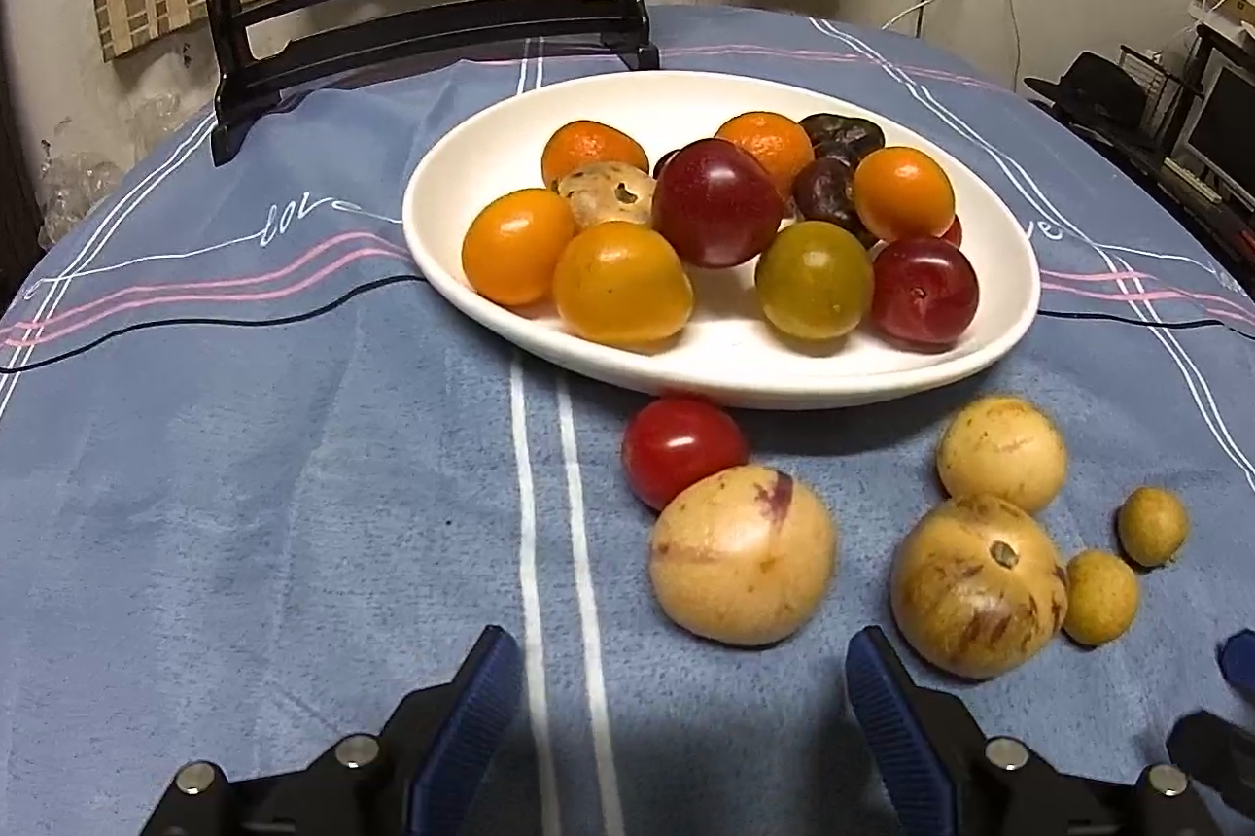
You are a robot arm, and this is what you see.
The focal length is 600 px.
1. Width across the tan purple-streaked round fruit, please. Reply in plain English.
It's about 4.0 centimeters across.
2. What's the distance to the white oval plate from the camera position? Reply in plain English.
The depth is 23.3 centimeters.
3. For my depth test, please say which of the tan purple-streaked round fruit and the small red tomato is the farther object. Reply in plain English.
The farther one is the small red tomato.
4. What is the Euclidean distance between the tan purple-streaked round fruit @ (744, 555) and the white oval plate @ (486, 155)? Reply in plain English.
22.3 centimeters or so.
